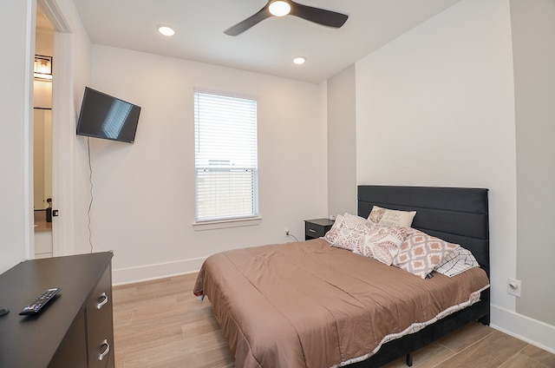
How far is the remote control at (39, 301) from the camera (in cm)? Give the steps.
Edges: (24, 316), (58, 288)
Physical size parallel to the image plane ≈ 15.7 cm
Size in the image = √((58 − 24)² + (316 − 288)²) = 44 px
Focal length ≈ 250 px
Distance = focal length × physical size / size in the image = 250 × 15.7 / 44 = 89.2 cm
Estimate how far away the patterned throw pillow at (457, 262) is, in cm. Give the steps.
Edges: (441, 274), (469, 250)
Physical size parallel to the image plane ≈ 29.9 cm
Size in the image = √((469 − 441)² + (274 − 250)²) = 37 px
Distance = focal length × physical size / size in the image = 250 × 29.9 / 37 = 202.0 cm
